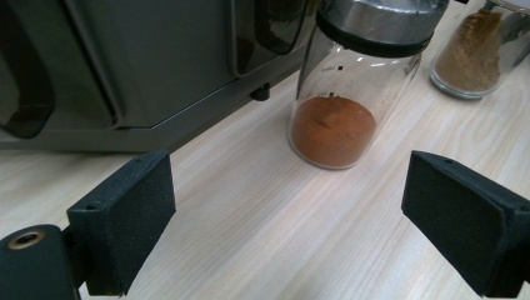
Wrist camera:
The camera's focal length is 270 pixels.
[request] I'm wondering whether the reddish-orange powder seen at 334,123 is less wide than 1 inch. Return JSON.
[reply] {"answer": false}
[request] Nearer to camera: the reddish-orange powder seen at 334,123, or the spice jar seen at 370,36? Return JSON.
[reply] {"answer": "spice jar"}
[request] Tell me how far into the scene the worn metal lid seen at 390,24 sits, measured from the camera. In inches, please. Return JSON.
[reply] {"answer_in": 4.4}
